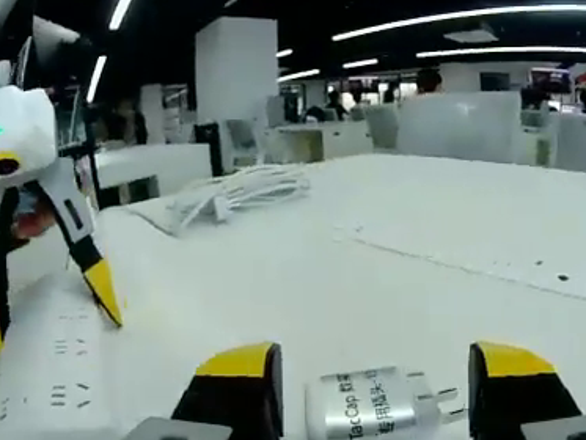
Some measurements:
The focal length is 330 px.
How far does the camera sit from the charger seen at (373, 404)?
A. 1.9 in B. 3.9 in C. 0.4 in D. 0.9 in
B
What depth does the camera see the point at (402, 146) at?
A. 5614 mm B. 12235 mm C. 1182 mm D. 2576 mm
C
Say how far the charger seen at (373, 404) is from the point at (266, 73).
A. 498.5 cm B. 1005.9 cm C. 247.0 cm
A
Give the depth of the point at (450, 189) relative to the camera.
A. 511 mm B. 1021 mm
A
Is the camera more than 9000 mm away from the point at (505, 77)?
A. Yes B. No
B
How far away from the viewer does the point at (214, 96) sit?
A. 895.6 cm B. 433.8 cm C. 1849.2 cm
B
